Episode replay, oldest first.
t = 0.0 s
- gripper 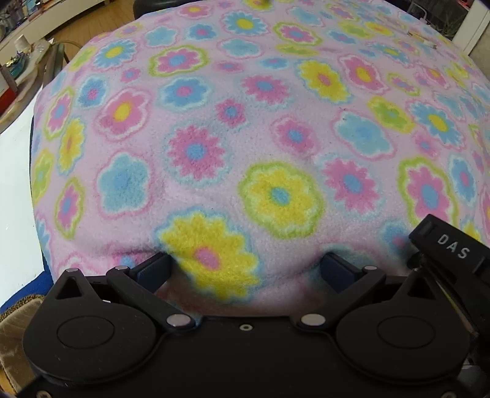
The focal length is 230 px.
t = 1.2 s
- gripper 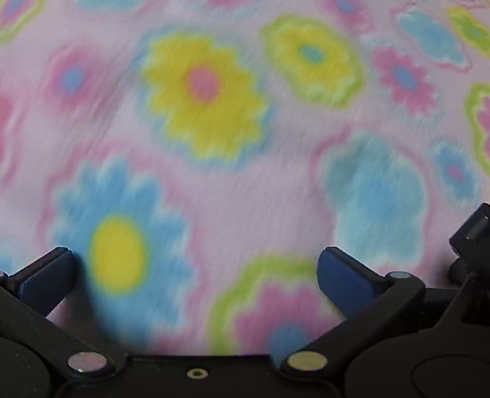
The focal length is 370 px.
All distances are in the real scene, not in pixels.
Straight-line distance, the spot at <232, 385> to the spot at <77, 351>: 3.0 centimetres.
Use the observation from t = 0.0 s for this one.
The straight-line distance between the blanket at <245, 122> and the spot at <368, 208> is 11.4 centimetres.
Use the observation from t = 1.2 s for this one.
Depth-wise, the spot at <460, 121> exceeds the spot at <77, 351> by 12.4 centimetres.
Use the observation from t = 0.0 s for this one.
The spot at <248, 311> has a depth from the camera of 12.5 centimetres.
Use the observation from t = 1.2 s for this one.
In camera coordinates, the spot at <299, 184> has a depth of 15.7 centimetres.
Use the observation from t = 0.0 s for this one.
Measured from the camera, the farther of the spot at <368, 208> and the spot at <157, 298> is the spot at <368, 208>.
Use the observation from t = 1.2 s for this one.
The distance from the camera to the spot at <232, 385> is 5.9 centimetres.
